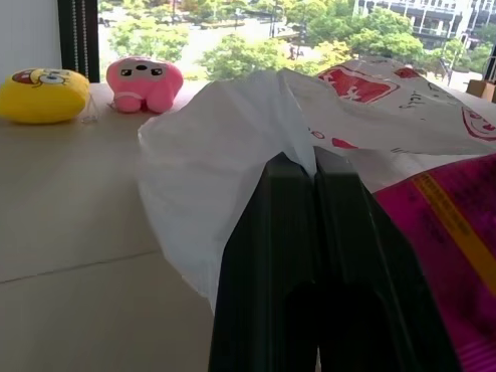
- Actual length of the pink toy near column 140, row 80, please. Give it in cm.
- 9.4 cm
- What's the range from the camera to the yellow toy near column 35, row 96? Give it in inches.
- 16.9 in
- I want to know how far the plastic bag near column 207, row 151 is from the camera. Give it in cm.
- 14.2 cm
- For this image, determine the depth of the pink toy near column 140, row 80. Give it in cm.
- 51.4 cm
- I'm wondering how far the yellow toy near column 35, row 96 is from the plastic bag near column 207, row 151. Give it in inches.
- 14.6 in
